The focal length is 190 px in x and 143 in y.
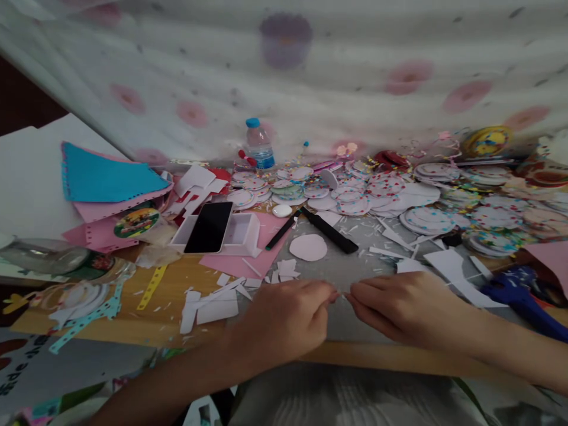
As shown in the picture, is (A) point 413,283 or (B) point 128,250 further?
(B) point 128,250

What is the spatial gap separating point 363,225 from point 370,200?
77 mm

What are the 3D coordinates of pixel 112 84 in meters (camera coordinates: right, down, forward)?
(-0.370, -0.370, 0.397)

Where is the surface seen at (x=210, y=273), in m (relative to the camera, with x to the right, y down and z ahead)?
(-0.154, 0.168, 0.392)

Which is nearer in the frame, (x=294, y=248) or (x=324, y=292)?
(x=324, y=292)

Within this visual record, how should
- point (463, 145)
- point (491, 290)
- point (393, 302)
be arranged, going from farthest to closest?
point (463, 145), point (491, 290), point (393, 302)

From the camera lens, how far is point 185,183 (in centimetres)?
53.2

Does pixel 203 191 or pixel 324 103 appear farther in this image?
pixel 203 191

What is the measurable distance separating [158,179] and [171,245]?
0.941ft

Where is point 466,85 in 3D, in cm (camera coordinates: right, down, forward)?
(35.7, -33.2, 37.5)

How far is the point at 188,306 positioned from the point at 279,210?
31.8 cm

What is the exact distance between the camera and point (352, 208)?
1.455 ft

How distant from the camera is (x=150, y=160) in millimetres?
599

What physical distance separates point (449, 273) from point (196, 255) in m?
0.48

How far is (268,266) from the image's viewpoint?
38.2 cm

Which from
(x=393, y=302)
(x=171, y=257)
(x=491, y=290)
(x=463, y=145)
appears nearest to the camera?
(x=393, y=302)

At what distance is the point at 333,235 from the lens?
0.41 m

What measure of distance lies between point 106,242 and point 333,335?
1.750ft

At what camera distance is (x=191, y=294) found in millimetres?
363

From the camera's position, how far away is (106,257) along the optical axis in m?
0.36

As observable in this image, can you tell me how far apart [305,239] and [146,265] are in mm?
366

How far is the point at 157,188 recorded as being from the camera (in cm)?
49.1

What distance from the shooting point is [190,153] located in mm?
581
